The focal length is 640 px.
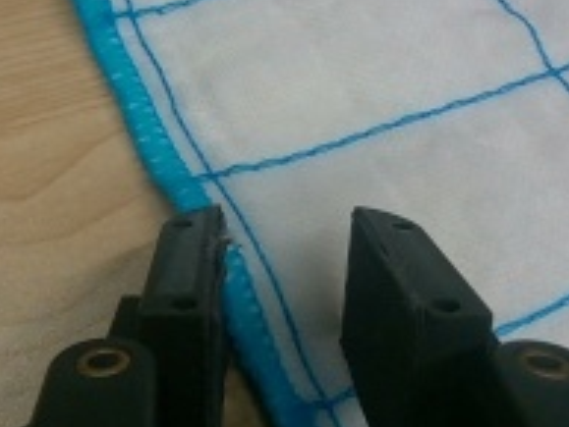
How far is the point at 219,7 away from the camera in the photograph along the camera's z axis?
0.151m

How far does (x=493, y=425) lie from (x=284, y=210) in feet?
0.218

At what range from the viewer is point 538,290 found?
126mm

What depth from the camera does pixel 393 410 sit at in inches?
3.06

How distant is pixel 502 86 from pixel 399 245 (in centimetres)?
8.0

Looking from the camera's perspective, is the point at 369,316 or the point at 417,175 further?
the point at 417,175

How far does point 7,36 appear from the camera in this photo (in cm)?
13.6

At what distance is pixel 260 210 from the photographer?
12.4 cm

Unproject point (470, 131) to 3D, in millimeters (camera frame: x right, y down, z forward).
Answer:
(40, -18, 144)

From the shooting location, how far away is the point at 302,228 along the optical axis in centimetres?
12.4

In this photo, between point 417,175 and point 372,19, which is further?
point 372,19

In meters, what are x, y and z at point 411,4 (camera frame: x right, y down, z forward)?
(0.030, -0.051, 0.162)

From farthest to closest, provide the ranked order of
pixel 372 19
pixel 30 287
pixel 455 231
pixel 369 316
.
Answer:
pixel 372 19 → pixel 455 231 → pixel 30 287 → pixel 369 316

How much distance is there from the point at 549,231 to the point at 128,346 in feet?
0.313

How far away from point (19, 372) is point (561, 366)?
7.9cm

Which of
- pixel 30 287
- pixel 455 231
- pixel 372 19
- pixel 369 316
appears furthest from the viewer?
pixel 372 19

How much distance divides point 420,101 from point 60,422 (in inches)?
4.35

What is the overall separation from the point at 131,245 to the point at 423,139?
0.217 ft

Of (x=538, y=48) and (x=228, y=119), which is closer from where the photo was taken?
(x=228, y=119)

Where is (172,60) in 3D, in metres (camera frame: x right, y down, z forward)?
(-0.025, -0.033, 0.140)

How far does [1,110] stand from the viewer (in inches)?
4.95

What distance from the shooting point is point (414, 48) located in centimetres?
15.4

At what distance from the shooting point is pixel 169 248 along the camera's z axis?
0.086m
